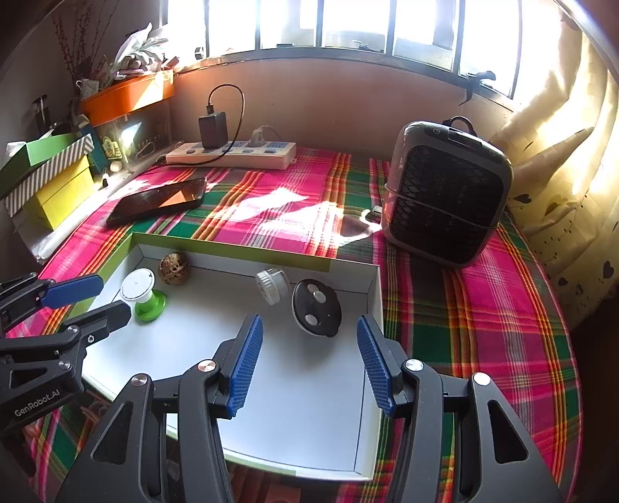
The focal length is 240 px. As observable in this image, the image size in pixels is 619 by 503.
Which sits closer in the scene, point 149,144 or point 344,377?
point 344,377

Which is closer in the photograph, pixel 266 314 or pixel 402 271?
pixel 266 314

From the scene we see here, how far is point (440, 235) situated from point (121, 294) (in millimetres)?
281

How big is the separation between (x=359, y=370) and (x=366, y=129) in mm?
441

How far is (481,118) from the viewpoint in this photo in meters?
0.311

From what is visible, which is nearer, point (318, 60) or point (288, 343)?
point (288, 343)

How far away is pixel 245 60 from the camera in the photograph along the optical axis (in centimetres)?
37.2

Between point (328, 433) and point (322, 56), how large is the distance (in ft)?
1.809

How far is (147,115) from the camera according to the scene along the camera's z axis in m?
0.393

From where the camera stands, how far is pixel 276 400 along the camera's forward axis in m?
0.134

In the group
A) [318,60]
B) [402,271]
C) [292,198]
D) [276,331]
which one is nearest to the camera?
[276,331]

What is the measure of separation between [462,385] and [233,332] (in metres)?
0.152

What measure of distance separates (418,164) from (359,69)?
32.9 centimetres

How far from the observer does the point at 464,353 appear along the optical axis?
15.6 centimetres

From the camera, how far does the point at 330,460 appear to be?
105 millimetres

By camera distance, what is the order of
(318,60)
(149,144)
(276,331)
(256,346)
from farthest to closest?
1. (149,144)
2. (318,60)
3. (276,331)
4. (256,346)

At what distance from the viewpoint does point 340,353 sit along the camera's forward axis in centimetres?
15.8

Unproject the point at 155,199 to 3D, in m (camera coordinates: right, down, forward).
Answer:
(-0.220, -0.088, 0.285)

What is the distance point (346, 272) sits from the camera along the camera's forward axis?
181 mm

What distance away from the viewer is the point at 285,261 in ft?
0.602

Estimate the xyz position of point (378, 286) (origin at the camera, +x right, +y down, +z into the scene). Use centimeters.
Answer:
(4.9, 1.8, 16.2)

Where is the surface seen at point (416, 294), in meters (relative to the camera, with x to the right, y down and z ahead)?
(0.098, 0.031, 0.200)

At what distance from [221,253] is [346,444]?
172 millimetres
